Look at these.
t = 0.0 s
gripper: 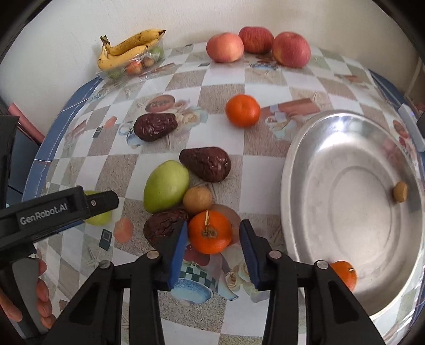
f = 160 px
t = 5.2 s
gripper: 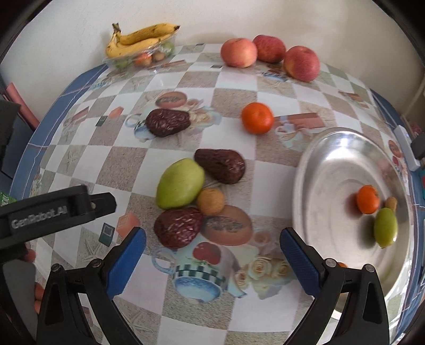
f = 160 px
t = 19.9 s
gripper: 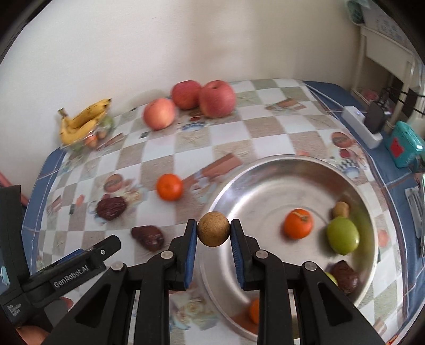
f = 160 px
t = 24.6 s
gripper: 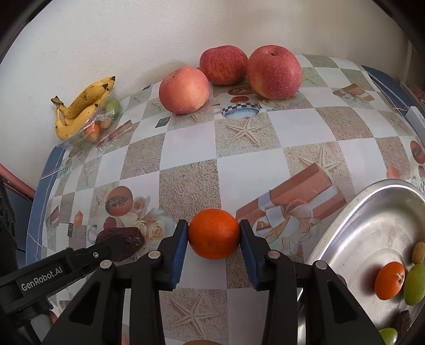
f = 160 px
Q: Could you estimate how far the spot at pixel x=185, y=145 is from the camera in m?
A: 0.184 m.
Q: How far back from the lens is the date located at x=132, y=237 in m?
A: 0.141 m.
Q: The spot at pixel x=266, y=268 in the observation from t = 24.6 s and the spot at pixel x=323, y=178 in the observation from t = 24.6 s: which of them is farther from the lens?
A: The spot at pixel x=323, y=178 in the observation from t = 24.6 s.
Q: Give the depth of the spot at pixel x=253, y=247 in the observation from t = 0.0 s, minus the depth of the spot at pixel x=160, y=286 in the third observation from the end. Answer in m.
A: -0.045 m.
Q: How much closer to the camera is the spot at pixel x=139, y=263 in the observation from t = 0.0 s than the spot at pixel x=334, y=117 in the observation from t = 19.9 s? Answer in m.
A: 0.199 m.
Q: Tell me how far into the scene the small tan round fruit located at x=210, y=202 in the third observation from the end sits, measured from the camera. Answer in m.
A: 0.140 m.
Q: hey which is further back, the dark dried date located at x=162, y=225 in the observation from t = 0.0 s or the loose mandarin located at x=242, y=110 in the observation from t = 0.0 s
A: The loose mandarin.
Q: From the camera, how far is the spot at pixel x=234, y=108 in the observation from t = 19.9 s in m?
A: 0.332 m.
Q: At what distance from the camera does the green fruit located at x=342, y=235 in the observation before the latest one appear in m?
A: 0.136 m.
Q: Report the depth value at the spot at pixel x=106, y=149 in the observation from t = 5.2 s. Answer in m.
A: 0.202 m.
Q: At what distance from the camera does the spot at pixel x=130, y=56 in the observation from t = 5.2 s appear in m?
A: 0.263 m.
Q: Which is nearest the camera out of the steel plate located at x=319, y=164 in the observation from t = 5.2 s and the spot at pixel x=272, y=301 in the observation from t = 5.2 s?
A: The spot at pixel x=272, y=301 in the observation from t = 5.2 s.
